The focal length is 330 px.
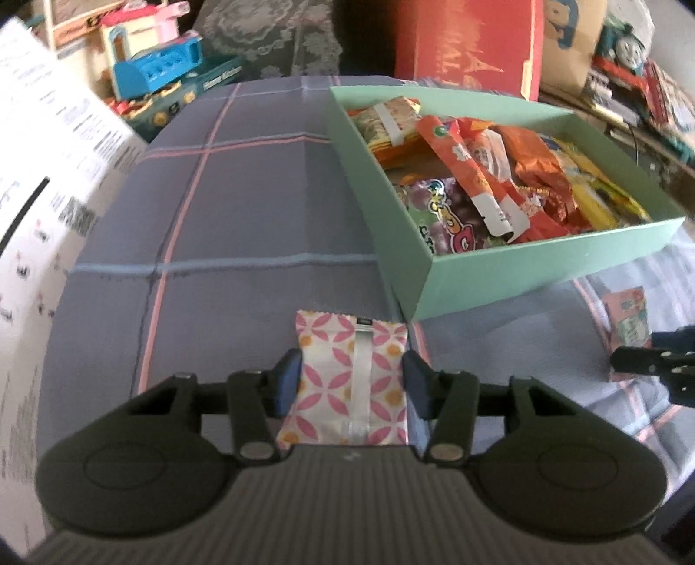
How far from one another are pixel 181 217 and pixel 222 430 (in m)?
0.175

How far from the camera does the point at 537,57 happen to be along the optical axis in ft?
1.725

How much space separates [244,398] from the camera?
81 mm

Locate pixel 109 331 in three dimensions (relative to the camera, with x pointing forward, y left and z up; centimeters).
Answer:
(16.9, 16.0, -3.5)

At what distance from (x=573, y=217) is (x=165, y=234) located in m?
0.354

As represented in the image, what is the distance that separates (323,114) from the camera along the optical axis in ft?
1.187

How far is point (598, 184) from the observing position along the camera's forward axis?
27.1cm

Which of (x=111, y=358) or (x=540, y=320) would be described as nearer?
(x=111, y=358)

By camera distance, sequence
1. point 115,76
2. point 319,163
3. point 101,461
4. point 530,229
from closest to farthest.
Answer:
point 101,461 < point 530,229 < point 319,163 < point 115,76

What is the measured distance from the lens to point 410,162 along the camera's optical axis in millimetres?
272

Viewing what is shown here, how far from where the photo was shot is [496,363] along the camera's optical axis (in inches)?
6.98

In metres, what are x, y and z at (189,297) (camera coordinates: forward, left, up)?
(0.192, 0.105, -0.012)

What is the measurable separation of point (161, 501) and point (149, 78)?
799 mm

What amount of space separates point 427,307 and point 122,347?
0.191m

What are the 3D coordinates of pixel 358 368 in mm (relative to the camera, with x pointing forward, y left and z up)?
(147, -4, -42)

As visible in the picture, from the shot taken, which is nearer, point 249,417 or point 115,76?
point 249,417

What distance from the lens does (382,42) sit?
70.3 cm

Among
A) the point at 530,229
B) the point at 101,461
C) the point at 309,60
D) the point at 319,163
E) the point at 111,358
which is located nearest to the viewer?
the point at 101,461

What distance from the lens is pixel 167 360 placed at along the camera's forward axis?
6.45 inches

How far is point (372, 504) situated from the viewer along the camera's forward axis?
0.149 feet

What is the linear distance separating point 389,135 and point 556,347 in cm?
21.0

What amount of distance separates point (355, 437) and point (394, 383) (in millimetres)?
31

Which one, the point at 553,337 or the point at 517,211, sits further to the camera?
the point at 517,211
